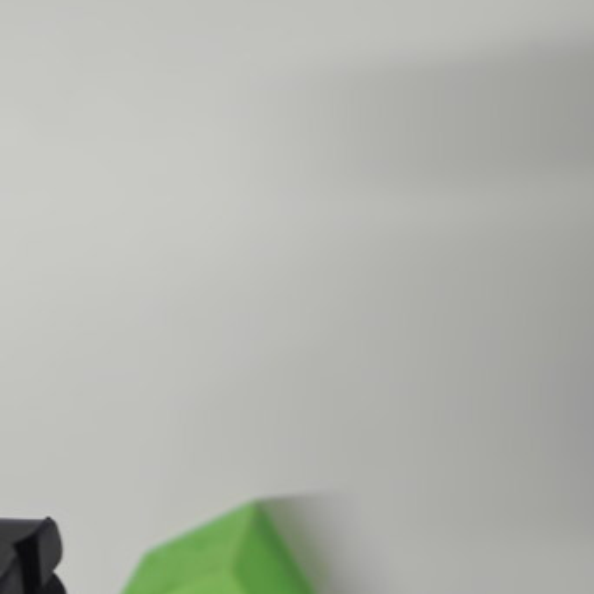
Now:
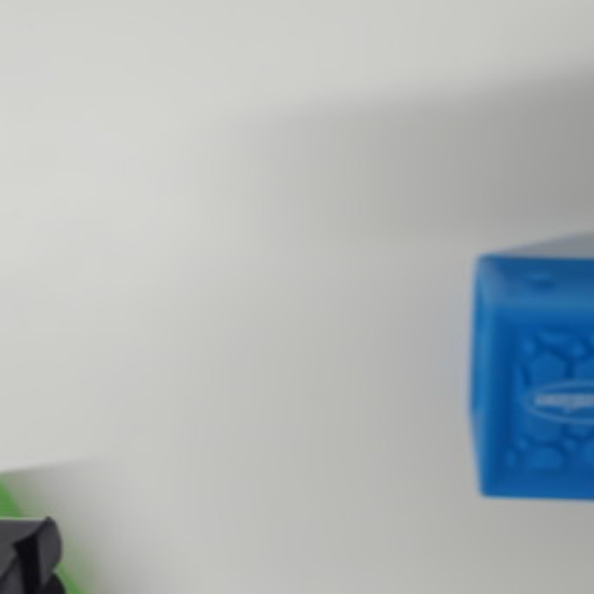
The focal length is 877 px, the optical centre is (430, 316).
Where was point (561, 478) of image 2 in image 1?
out of view
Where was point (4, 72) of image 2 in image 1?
[307, 204]
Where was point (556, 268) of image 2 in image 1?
out of view
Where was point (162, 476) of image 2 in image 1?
[386, 506]
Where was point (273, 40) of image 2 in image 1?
[508, 190]
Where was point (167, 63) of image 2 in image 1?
[428, 203]
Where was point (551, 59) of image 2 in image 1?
out of view
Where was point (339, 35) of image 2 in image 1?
[558, 188]
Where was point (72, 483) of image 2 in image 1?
[316, 508]
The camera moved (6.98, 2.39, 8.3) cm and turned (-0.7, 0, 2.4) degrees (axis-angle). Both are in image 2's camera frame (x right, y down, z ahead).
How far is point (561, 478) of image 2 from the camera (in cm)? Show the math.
Match in image 1: out of view, so can't triangulate
Estimated depth ≈ 22.4 cm
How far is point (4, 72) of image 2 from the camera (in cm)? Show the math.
Match in image 1: (307, 204)
Lens distortion: small
Without the rotation = (307, 204) rotated by (0.7, 0, -2.4) degrees = (302, 198)
Disparity in x = 302 - 4 = 298 px
Pixels from centre = 302 - 430 = -128 px
Depth = (focal length * move right - pixels from centre * move ahead) / disparity = (877 * 6.98 - (-128) * 8.3) / 298 = (6121.46 - (-1062.4)) / 298 = 7183.86 / 298 = 24.1 cm
